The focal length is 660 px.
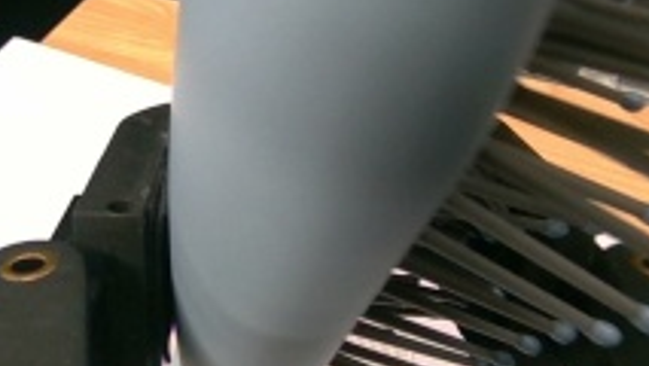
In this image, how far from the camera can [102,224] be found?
0.250ft

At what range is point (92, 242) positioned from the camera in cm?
7.7

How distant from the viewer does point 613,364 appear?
0.069 metres

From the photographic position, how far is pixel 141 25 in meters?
0.520

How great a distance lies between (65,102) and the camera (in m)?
0.458

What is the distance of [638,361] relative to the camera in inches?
2.61

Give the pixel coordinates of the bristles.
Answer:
(583, 233)

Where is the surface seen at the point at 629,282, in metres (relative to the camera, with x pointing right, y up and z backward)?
(0.031, -0.010, -0.073)

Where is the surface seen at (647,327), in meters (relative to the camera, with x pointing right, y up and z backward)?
(0.030, -0.013, -0.067)

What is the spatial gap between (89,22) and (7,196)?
0.192m

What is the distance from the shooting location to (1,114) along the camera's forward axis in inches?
18.16

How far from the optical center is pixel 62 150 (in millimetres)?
428

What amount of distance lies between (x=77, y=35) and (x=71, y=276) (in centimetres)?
51.3
